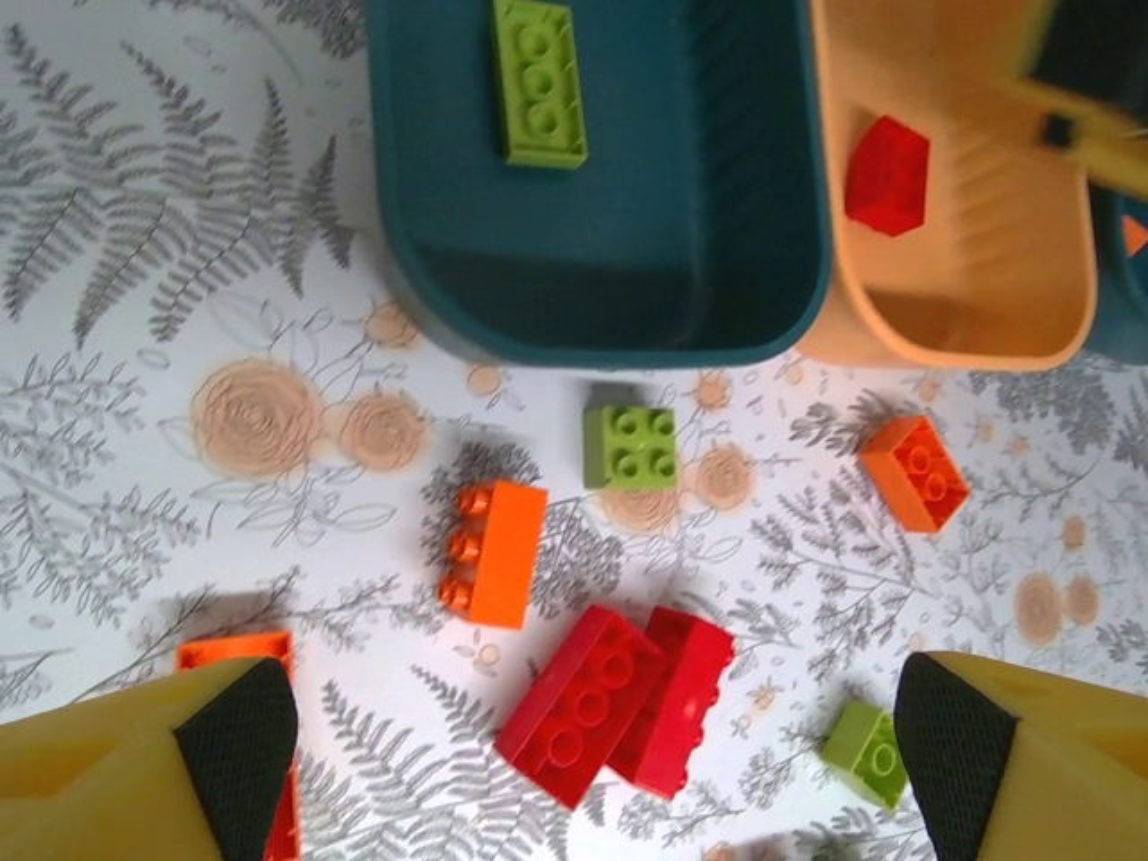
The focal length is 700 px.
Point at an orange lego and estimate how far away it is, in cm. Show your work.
Location: (492, 551)
Endpoints: (477, 624), (506, 481)
Size in the image = sqrt((506 - 477)^2 + (624 - 481)^2) = 146 px
Real size ≈ 4.7 cm
Depth = focal length * real size / size in the image = 700 * 4.7 / 146 = 22.5 cm
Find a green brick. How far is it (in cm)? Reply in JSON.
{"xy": [540, 90], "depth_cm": 27.5}
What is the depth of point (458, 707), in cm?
25.1
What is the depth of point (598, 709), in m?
0.249
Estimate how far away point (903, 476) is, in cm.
32.1
